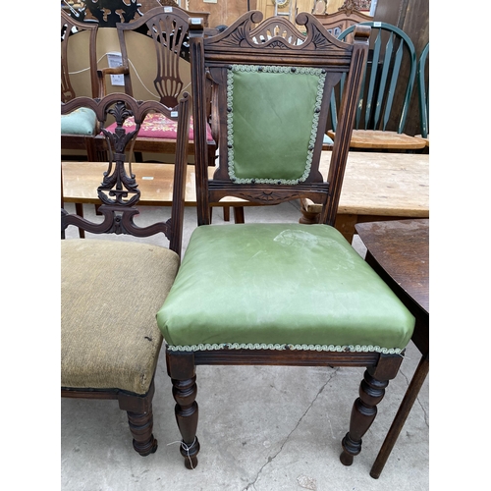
Question: which is nearer, point (186, 309) or point (352, 49)
Reply in plain English.
Answer: Pretty sure it's point (186, 309).

Question: Depth to the green velvet seat cushion at (279, 292), please. Round it. Reply in plain English.
Answer: Depth: 31 inches.

Question: depth from camera for the decorative braid trim at (283, 347)
Round it. Reply in plain English.
Answer: The camera is 32 inches from the decorative braid trim at (283, 347).

Question: Estimate how far the decorative braid trim at (283, 347) lies from point (186, 309) in the physical scene. Round it. Reply in plain English.
Answer: That's roughly 8 inches.

Question: how far away is point (128, 363) from the camera in this shot
Round it. Reply in plain English.
Answer: That's 32 inches.

Question: For this image, is point (204, 339) less than 20 inches away from the camera?
Answer: nope

